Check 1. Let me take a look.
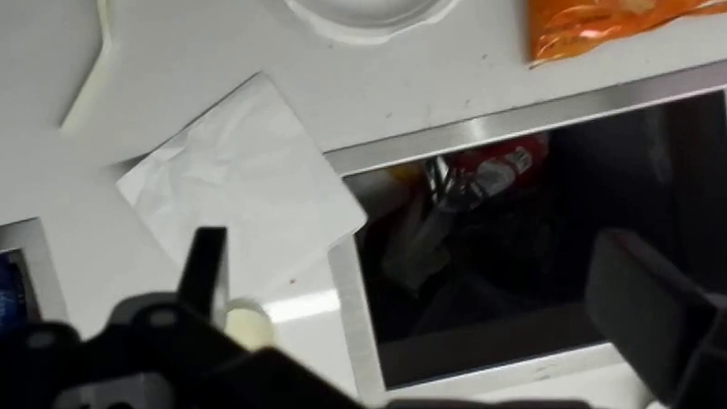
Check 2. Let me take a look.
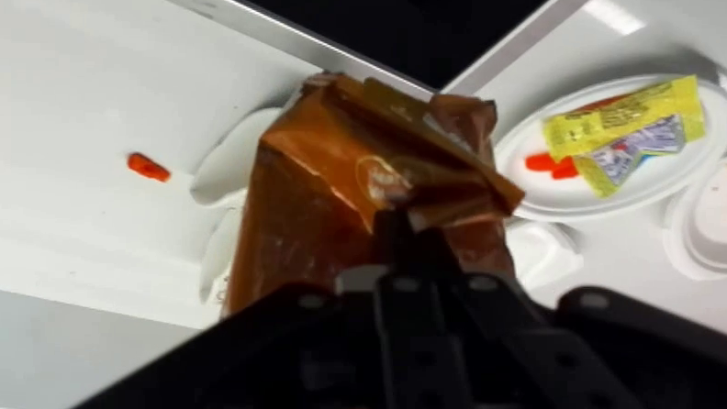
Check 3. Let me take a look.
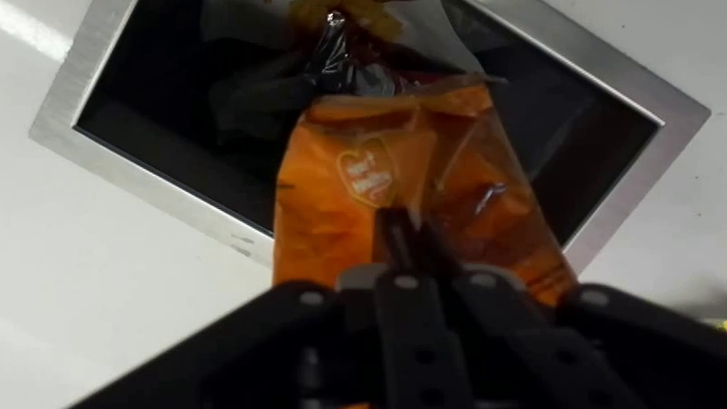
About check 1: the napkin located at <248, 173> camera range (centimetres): 43.2
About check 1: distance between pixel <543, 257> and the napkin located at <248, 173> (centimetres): 49.3
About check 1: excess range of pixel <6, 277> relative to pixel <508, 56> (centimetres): 19.2
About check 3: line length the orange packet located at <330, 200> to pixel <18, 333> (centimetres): 28.0
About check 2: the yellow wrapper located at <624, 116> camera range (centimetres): 41.0
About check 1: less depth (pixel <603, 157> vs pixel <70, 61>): pixel <70, 61>
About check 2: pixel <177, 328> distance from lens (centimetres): 61.7
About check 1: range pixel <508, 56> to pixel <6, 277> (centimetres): 51.2
